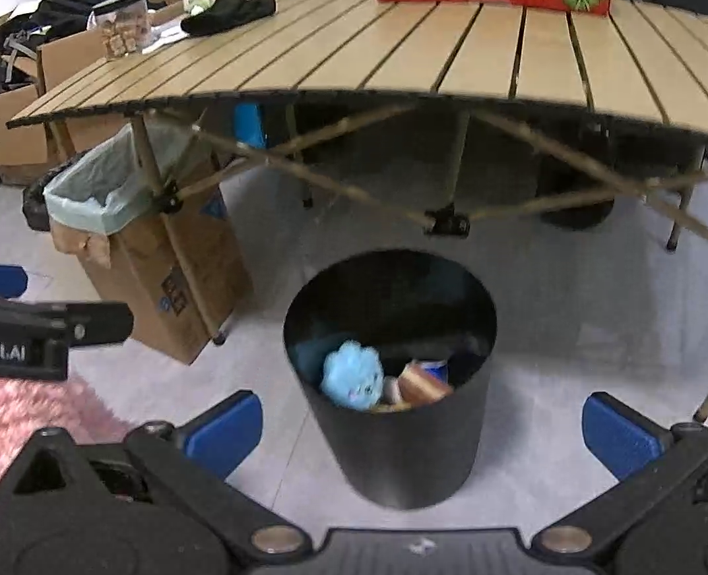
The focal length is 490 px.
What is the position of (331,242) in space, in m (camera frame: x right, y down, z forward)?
(-0.049, -0.096, 1.045)

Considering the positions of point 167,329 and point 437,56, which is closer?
point 437,56

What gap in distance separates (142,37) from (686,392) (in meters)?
1.032

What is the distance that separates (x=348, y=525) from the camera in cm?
60.6

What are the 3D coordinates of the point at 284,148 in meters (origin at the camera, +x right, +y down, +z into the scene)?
(-0.081, -0.156, 0.538)

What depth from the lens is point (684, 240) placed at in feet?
2.948

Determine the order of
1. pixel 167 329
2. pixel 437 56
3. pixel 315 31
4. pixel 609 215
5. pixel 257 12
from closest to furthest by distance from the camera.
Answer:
pixel 437 56 → pixel 315 31 → pixel 257 12 → pixel 167 329 → pixel 609 215

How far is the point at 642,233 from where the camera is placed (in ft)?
3.060

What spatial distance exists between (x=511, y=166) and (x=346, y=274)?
789 millimetres

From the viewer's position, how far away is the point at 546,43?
434 millimetres

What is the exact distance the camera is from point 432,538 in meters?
0.057

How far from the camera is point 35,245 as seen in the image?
1242 millimetres

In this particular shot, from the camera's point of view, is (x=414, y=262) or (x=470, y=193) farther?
(x=470, y=193)

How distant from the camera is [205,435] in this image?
0.106m

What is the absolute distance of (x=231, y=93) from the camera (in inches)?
16.13

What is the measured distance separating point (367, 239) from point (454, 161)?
0.480 meters

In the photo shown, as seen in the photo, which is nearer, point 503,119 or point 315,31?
point 503,119

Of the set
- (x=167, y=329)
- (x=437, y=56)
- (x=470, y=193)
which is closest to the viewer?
(x=437, y=56)

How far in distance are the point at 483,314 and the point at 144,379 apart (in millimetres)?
636

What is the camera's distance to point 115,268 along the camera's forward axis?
71.6cm

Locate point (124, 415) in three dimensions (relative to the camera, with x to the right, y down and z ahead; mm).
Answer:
(-414, 223, 785)

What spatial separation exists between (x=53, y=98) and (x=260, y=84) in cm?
38.2

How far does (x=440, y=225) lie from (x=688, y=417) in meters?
0.511
